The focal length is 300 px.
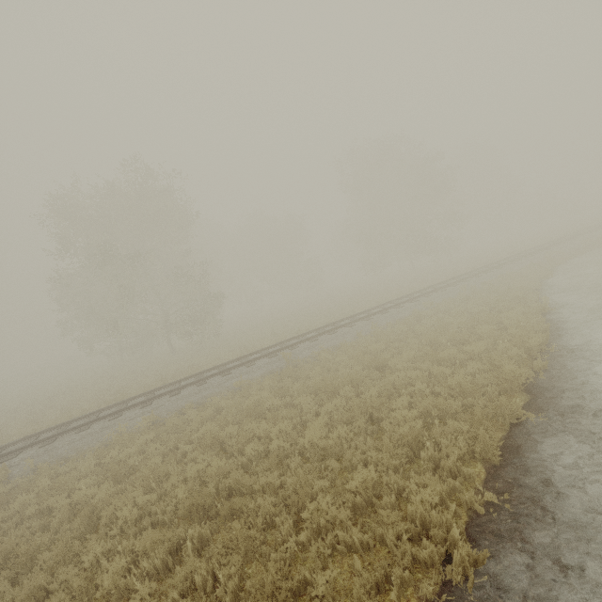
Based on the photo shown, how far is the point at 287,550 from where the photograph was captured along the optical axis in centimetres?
482

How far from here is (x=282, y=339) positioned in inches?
784

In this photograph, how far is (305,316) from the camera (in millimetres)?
28312

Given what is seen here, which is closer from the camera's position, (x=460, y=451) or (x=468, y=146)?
(x=460, y=451)

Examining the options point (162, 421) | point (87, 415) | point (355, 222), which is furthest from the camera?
point (355, 222)

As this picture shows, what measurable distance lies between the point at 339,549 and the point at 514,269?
893 inches

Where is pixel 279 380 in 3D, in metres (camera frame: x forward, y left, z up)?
(12.74, 0.90, -3.36)

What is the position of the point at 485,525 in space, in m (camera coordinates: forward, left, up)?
(4.53, -2.78, -3.37)

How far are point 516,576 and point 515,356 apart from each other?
6.47 m

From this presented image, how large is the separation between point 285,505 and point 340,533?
1630mm

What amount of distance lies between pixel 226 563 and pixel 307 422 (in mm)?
4388

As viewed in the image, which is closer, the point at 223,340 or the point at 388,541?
the point at 388,541

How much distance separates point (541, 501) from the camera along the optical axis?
185 inches

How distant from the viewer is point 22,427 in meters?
16.8

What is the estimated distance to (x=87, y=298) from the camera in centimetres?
2720

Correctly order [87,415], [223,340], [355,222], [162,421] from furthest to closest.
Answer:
1. [355,222]
2. [223,340]
3. [87,415]
4. [162,421]

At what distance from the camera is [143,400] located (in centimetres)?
1356

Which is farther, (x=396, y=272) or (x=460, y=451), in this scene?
(x=396, y=272)

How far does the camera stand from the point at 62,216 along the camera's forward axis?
2375 centimetres

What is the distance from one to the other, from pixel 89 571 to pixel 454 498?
663 cm
